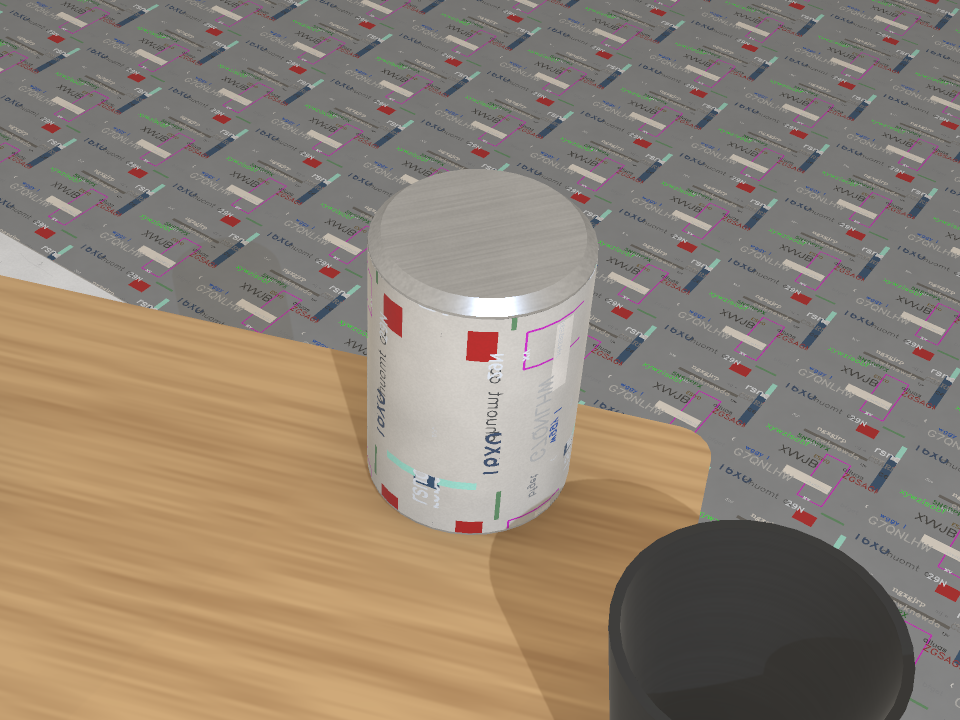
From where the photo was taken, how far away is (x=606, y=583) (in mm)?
510

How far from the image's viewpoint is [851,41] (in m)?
2.558

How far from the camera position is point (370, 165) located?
7.290 feet

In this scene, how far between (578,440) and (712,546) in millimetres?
156

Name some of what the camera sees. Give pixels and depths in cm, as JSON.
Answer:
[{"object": "can", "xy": [475, 347], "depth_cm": 45.6}]

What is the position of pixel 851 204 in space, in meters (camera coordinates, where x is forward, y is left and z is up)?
(2.215, -0.555, 0.232)

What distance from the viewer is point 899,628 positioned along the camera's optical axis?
1.255 ft

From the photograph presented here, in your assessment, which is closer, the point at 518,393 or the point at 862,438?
the point at 518,393

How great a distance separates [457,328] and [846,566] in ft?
0.443

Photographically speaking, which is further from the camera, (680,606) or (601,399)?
(601,399)

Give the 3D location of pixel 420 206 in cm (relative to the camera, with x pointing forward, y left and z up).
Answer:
(47.9, 1.9, 5.0)

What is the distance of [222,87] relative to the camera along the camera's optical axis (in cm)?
235.2

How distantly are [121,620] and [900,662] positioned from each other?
0.251 metres

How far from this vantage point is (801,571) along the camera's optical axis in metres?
0.408

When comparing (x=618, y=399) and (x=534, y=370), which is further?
(x=618, y=399)

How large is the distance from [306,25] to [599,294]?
0.808 m

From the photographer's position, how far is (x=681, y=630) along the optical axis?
0.424m

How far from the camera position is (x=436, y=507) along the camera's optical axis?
20.09 inches
